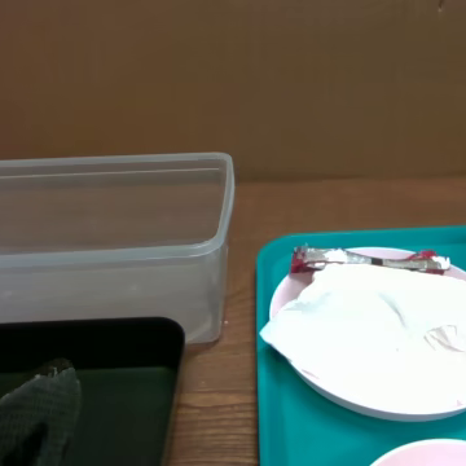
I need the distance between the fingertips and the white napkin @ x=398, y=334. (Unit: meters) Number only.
0.221
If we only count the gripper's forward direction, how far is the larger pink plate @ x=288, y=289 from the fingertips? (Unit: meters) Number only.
0.230
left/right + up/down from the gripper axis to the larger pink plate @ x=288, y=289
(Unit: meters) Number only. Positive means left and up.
(-0.005, -0.127)
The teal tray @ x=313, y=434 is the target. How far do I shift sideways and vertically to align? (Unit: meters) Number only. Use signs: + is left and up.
(-0.021, -0.157)
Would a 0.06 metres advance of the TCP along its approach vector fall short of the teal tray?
yes
